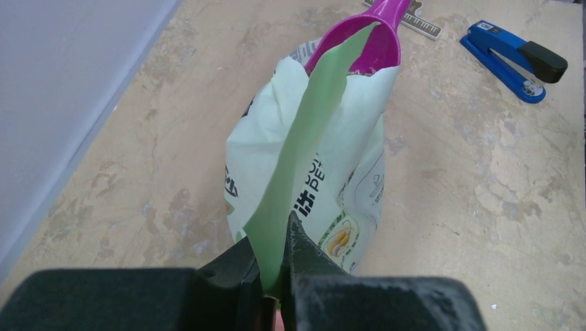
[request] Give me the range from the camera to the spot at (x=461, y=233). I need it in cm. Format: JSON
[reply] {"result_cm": 37.4}
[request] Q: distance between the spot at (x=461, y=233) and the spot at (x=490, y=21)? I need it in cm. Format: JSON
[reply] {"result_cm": 37.7}
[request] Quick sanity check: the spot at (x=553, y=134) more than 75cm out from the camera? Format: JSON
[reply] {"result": false}
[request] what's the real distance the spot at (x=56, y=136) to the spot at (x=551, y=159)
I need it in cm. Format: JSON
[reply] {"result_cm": 71.6}
